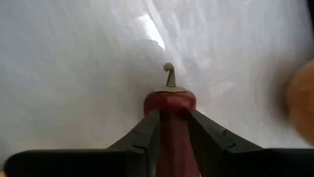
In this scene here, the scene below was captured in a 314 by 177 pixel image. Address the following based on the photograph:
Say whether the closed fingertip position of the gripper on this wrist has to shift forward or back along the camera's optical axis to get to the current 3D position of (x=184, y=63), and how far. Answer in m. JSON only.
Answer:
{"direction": "forward", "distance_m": 0.029}

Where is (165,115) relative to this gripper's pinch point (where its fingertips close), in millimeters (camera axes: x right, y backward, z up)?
(-6, 6, 2)

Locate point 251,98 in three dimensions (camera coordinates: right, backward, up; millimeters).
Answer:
(89, -150, -8)

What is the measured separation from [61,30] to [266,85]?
0.187m

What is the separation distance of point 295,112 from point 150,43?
0.465 feet

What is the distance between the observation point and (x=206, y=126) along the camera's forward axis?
77mm

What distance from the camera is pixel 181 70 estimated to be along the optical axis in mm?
139

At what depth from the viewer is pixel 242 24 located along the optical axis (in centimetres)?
13.8

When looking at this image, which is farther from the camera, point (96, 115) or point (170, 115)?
point (96, 115)

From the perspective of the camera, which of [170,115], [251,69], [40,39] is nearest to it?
[170,115]

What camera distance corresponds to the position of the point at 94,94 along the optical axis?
134 mm

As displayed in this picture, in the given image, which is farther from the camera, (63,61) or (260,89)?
(260,89)

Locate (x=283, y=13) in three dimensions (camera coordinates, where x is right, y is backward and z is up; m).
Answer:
(0.112, -0.140, 0.068)

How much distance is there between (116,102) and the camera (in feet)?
0.450

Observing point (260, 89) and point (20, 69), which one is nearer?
point (20, 69)

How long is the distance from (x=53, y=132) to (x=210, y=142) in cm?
13.4

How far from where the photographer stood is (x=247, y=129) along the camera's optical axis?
155mm

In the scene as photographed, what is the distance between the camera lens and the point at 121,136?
0.143m

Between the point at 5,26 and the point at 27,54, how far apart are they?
0.023 meters

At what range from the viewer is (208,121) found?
0.272 feet

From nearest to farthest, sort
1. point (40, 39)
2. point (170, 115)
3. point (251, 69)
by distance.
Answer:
1. point (170, 115)
2. point (40, 39)
3. point (251, 69)

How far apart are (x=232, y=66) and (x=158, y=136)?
10.0 cm

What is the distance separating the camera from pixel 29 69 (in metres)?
0.125

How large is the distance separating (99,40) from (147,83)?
52 millimetres

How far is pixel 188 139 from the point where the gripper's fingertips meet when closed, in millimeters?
19

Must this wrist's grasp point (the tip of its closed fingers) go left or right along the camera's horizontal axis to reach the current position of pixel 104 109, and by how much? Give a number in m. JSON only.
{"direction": "left", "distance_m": 0.058}

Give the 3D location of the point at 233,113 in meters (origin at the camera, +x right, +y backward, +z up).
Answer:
(0.072, -0.151, -0.023)
